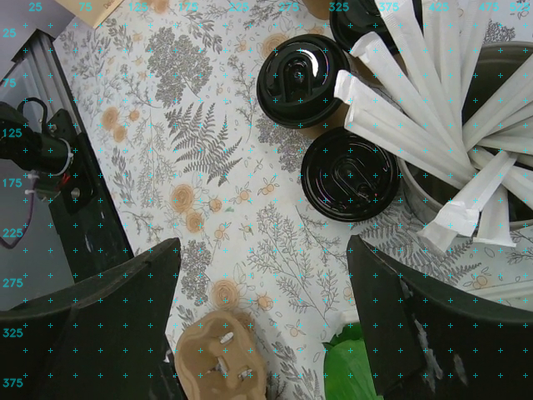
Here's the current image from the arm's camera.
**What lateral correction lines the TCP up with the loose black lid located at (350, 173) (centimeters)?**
Right 8.1cm

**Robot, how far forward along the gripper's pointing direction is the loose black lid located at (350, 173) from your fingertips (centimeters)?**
About 14.4cm

